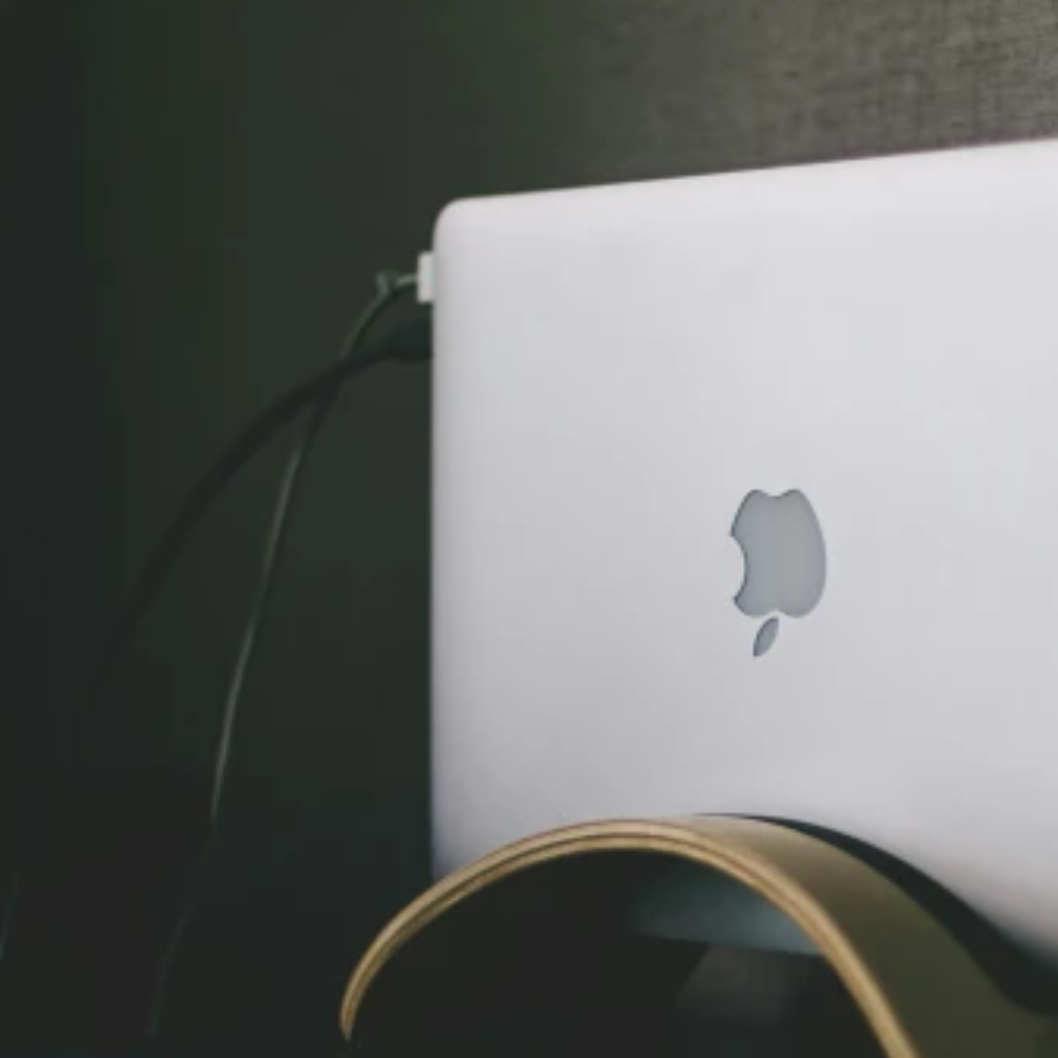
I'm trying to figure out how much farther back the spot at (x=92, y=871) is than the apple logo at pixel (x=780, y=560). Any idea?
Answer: 348mm
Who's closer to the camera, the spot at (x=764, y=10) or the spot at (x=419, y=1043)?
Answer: the spot at (x=419, y=1043)
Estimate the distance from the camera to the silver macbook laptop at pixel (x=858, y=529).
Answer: 1073mm
